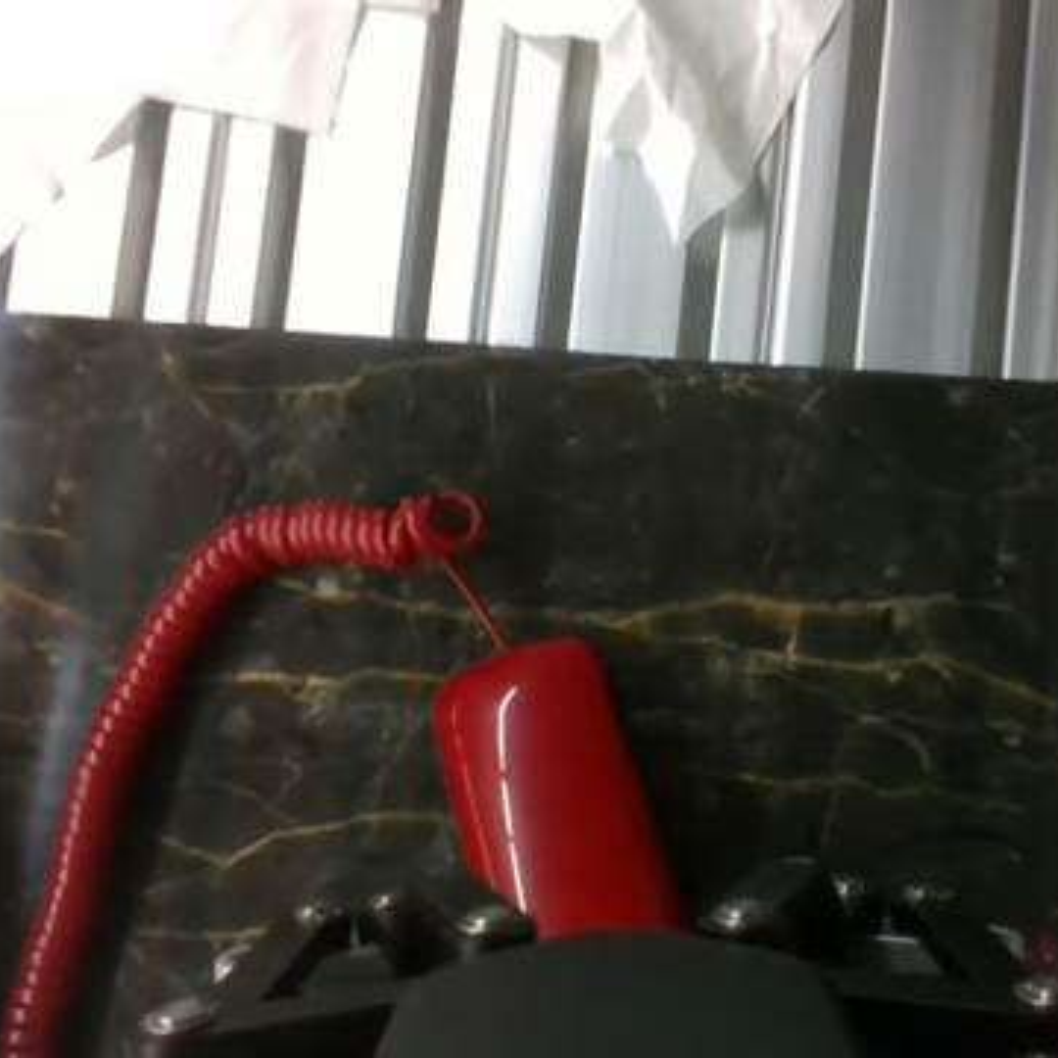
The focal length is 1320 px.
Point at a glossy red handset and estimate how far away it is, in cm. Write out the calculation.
Position in the image: (556, 833)
Opposite edges: (460, 834), (632, 775)
Size in the image = sqrt((632 - 460)**2 + (834 - 775)**2) = 182 px
Actual size ~ 4.5 cm
Depth = focal length * actual size / size in the image = 1320 * 4.5 / 182 = 32.6 cm
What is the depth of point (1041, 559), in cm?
35.1
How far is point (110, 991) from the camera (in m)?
0.351
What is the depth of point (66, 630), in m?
0.362
